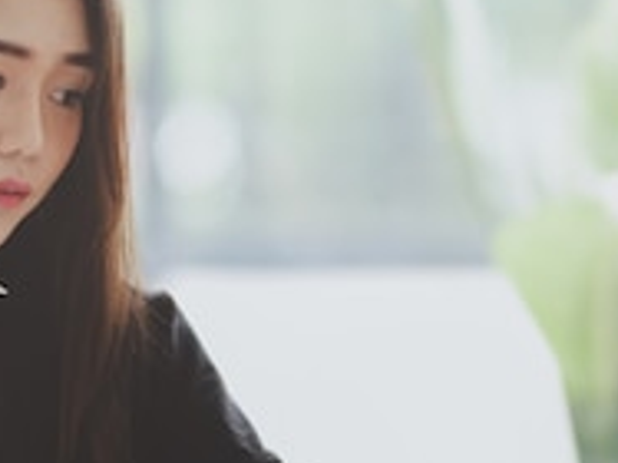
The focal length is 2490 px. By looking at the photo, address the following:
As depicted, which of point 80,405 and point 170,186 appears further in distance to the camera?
point 170,186

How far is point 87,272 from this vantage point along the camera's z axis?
253 cm

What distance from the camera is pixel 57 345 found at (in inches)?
99.3

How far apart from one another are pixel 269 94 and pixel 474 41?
1.32 ft

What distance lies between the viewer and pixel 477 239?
436 centimetres

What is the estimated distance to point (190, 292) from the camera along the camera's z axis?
4.30m

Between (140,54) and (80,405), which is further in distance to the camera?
(140,54)

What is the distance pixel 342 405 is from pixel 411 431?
0.13 m

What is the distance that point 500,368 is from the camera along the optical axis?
439 cm

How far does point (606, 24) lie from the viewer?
4.15 m

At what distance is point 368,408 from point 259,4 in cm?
73

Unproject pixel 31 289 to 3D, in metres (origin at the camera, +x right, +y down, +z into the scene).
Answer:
(-0.28, 0.06, 2.51)

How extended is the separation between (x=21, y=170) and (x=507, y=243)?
1.76m

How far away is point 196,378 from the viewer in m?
2.57

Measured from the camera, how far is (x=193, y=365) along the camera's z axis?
8.47ft

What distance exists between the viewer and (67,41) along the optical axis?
249 centimetres

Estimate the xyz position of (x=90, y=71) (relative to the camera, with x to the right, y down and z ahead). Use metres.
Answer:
(-0.22, -0.16, 2.51)

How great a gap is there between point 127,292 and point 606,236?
65.6 inches

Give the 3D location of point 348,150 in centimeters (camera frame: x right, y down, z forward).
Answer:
(7, -14, 438)

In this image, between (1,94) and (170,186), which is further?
(170,186)

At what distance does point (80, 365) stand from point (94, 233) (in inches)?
5.3
